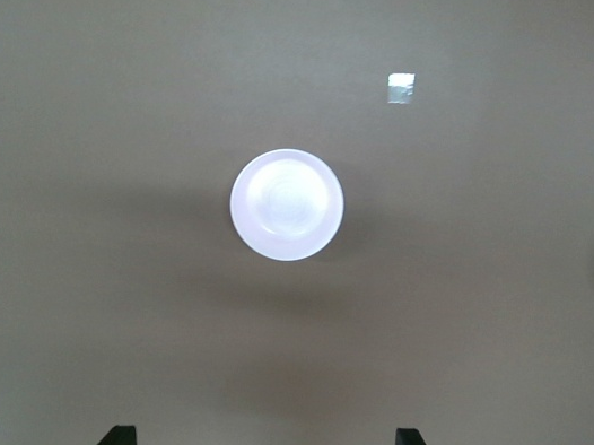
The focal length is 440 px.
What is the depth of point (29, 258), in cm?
53.0
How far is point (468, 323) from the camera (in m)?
0.567
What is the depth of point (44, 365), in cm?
58.0
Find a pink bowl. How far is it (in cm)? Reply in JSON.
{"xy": [287, 204], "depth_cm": 51.2}
